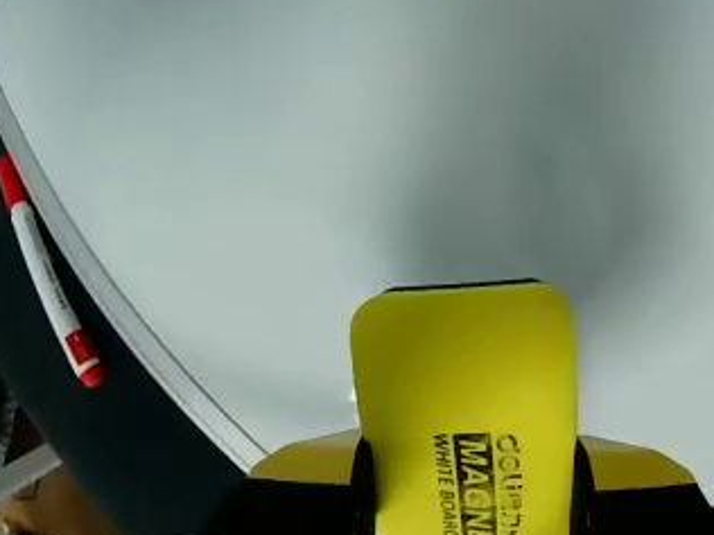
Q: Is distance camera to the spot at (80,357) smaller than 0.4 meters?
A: yes
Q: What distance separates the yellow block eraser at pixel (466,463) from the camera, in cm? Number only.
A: 8.9
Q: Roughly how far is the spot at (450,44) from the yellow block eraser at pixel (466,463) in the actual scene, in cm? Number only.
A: 14.5
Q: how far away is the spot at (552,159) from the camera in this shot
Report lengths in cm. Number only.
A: 15.8
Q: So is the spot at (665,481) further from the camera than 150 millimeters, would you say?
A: no
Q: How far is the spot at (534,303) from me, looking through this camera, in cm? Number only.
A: 8.9
